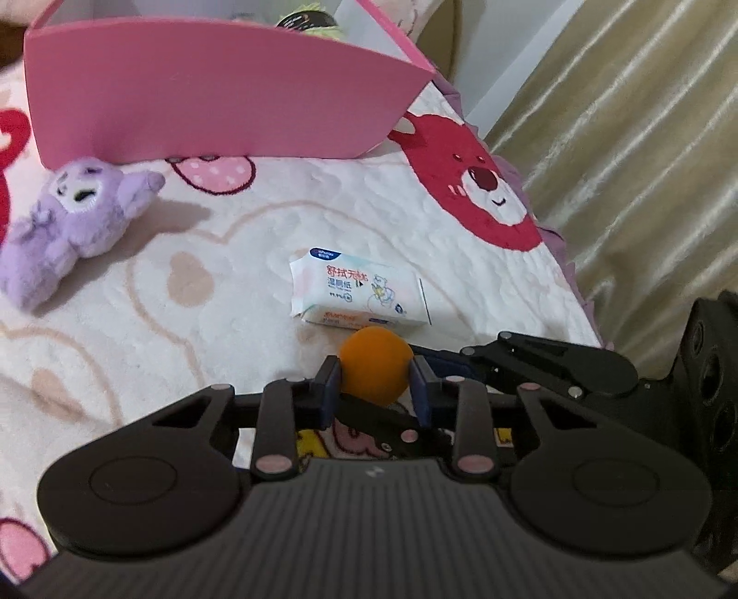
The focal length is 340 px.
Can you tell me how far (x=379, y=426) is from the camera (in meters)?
0.136

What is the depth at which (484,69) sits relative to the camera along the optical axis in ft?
2.638

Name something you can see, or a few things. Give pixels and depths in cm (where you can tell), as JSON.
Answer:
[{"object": "beige curtain", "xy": [623, 138], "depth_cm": 54.3}, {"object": "orange ball", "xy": [376, 369], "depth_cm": 15.6}, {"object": "bear-print blanket", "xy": [231, 286], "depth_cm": 18.9}, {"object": "purple plush toy", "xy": [79, 217]}, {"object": "pink open box", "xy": [208, 102], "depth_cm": 17.7}]

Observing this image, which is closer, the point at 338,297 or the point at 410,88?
the point at 338,297

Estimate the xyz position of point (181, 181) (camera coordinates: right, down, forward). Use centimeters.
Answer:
(-13.3, -8.1, 20.1)

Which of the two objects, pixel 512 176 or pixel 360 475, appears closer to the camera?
pixel 360 475

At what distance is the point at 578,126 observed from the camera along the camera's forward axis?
0.606 m

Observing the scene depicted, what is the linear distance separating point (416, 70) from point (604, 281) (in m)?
0.653

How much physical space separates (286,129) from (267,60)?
68 millimetres

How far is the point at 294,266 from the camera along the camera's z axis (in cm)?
21.3

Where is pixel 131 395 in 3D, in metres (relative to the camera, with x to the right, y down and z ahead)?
(-0.119, 0.047, 0.133)

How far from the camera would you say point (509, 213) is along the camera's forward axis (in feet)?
1.282

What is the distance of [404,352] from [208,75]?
19.5 centimetres

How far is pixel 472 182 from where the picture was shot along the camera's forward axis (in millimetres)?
374

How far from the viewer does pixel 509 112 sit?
2.227ft

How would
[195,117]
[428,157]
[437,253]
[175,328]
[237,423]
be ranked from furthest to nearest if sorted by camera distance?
[428,157], [437,253], [195,117], [175,328], [237,423]

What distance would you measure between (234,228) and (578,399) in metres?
0.219

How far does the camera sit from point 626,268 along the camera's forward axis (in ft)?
1.965
